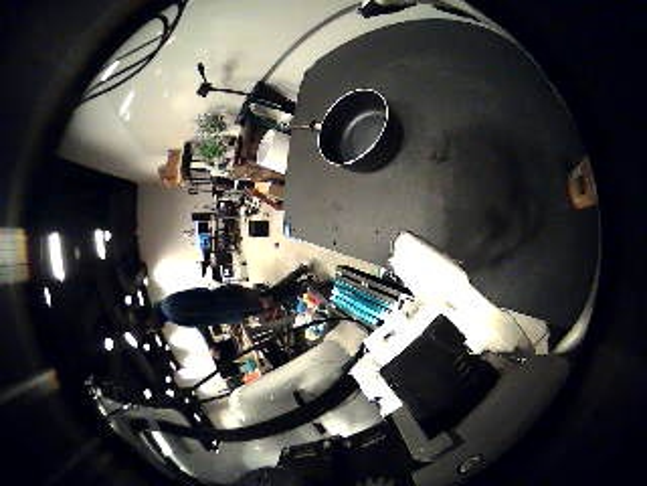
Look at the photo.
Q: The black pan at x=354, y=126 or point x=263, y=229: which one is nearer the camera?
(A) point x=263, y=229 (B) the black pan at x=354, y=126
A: (B)
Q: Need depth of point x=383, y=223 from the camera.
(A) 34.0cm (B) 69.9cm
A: (A)
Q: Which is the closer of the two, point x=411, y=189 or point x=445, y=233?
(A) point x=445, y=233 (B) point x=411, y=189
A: (A)
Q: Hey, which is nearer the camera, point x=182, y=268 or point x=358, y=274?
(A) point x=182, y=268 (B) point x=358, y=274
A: (B)
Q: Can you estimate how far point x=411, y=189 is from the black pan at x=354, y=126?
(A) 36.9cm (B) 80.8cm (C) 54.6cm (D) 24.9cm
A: (D)
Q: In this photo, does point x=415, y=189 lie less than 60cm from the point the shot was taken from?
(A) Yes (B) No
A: (A)
